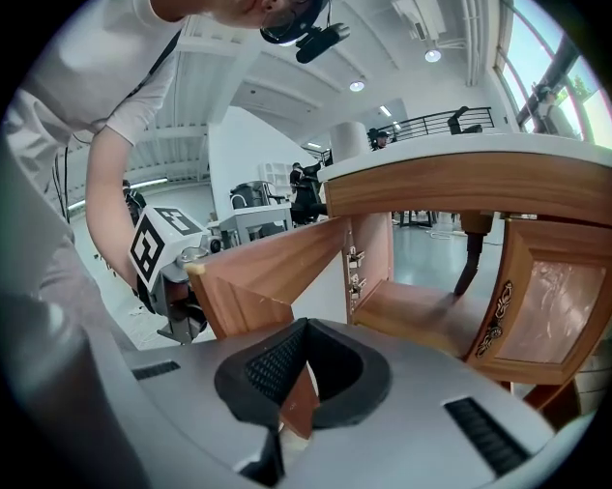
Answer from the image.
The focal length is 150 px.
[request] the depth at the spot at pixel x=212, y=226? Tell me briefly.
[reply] 1.75 meters or so.
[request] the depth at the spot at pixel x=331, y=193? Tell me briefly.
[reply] 0.29 meters or so.
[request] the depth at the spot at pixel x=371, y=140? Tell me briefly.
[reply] 5.68 meters or so.
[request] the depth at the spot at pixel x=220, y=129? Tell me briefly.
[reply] 2.48 meters or so.
